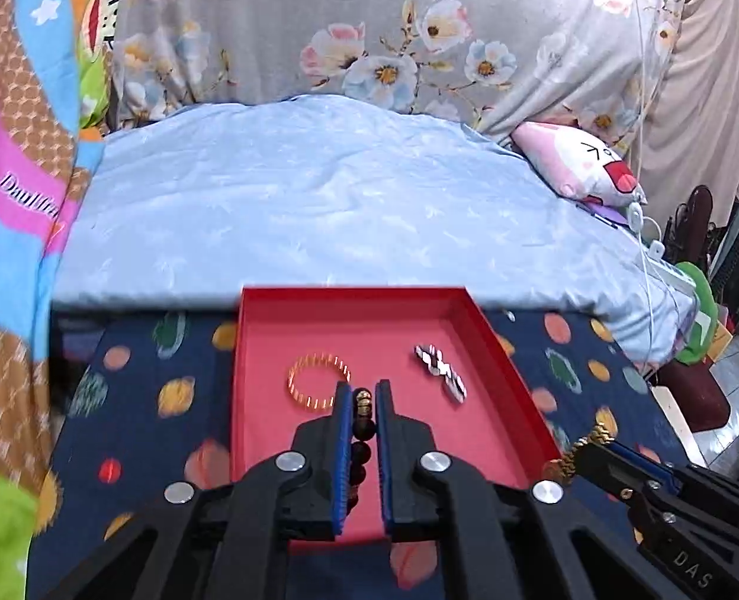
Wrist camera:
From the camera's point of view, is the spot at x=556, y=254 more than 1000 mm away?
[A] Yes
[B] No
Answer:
B
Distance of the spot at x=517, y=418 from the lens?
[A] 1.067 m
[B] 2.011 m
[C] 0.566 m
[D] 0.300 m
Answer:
D
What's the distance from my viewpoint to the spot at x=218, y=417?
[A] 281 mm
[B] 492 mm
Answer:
A
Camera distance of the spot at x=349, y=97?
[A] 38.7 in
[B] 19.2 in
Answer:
A
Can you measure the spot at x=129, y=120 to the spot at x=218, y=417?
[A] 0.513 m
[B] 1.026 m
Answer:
B
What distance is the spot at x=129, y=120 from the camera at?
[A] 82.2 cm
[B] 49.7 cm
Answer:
A
